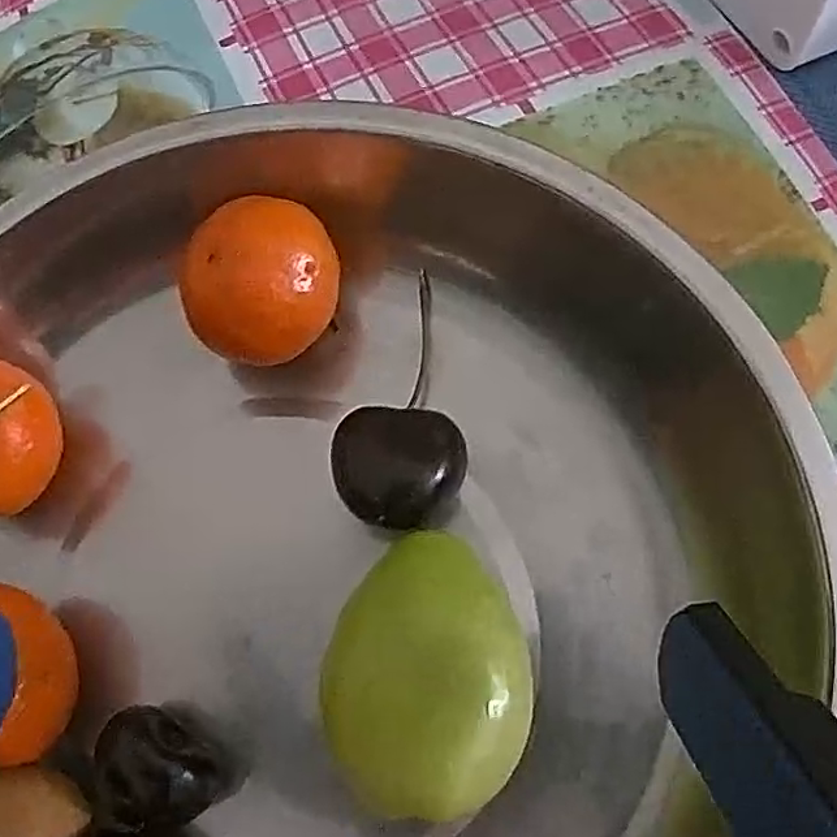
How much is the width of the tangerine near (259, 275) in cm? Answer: roughly 3.5 centimeters
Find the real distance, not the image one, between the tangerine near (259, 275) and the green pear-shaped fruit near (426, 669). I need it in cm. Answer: roughly 8.5 centimeters
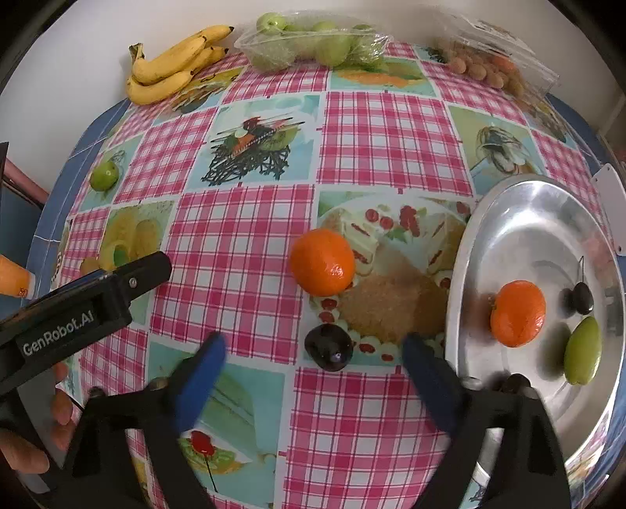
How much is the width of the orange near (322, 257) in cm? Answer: roughly 3.3 centimeters
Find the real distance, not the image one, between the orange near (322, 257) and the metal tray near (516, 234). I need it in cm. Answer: roughly 15.1 centimeters
